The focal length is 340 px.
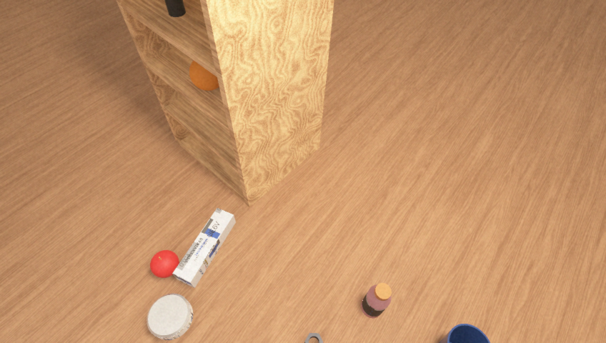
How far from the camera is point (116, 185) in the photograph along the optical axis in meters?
0.91

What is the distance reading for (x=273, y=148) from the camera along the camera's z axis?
79.3 centimetres

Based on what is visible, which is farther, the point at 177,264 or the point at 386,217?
the point at 386,217

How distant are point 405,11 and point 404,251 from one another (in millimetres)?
1065

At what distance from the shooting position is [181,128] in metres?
0.95

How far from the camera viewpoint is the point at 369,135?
102.8 cm

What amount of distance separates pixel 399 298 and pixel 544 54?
1.12 m

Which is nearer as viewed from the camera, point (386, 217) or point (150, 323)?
point (150, 323)

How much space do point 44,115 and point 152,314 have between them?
749mm

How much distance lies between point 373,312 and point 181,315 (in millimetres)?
385

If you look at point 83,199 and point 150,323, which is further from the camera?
point 83,199

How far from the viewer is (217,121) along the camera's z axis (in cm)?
66.8

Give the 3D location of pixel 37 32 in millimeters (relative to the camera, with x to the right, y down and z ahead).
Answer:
(-985, -516, 1279)

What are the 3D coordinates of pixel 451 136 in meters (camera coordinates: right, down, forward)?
(0.445, -0.106, 1.034)

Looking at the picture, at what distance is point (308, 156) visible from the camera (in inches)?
38.24

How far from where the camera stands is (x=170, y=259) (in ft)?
2.43

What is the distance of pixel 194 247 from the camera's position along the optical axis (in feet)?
2.52
